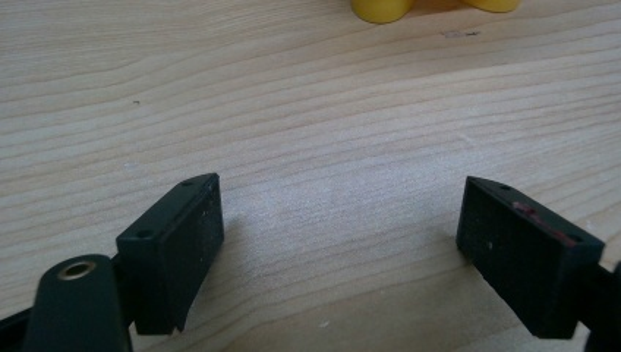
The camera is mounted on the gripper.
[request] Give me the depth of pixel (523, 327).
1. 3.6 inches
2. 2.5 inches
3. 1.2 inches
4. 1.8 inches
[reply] 1
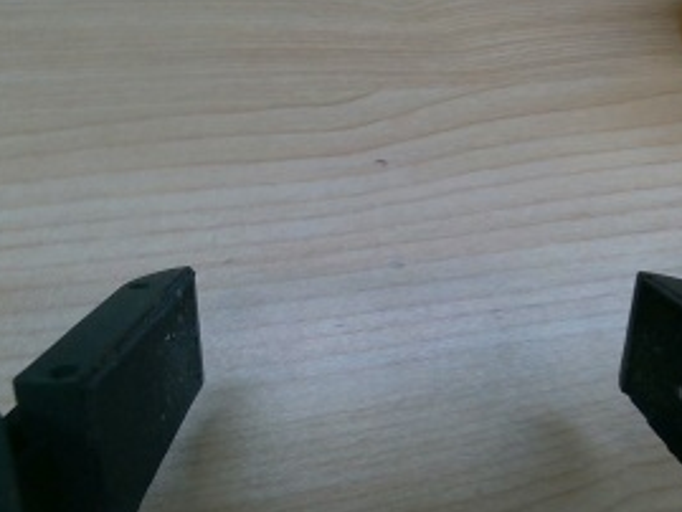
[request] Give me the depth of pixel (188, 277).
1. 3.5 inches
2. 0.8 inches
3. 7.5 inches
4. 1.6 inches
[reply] 1
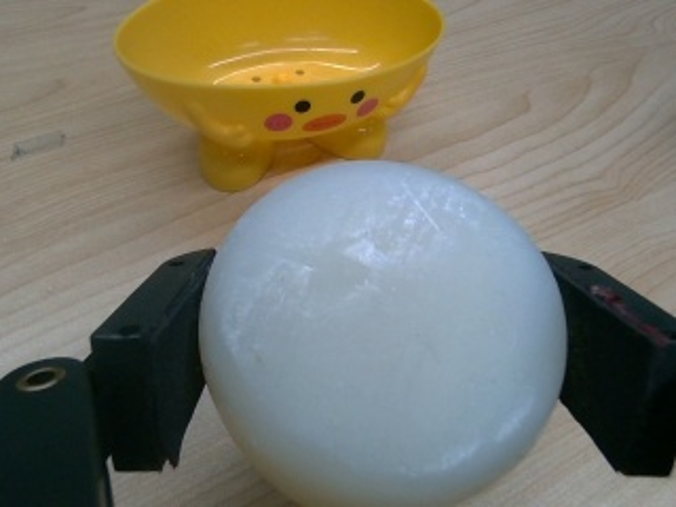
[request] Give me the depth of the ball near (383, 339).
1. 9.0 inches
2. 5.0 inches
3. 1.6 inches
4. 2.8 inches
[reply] 4
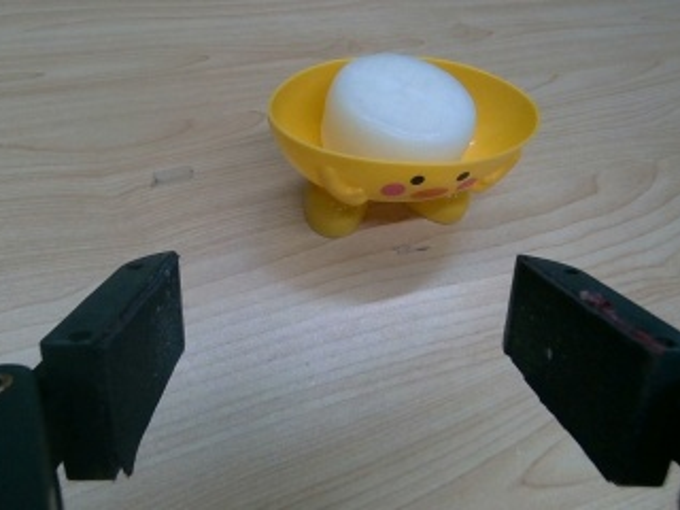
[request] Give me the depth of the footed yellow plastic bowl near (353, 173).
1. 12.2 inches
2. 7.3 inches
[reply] 2
